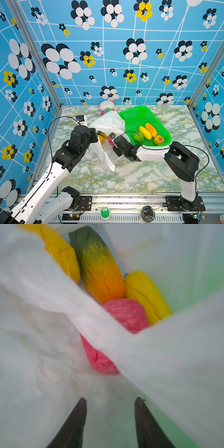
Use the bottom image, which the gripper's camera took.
<question>How far does the hand need to go straight ahead to be even with the pinkish red fruit @ [124, 314], in mm?</question>
<answer>48 mm</answer>
<question>Would you need to slide right to line up with the pinkish red fruit @ [124, 314]?</question>
<answer>yes</answer>
<question>In this camera frame, is the pinkish red fruit @ [124, 314] above or below where the gripper is pointing, i.e. should it move up or down?</question>
<answer>up</answer>
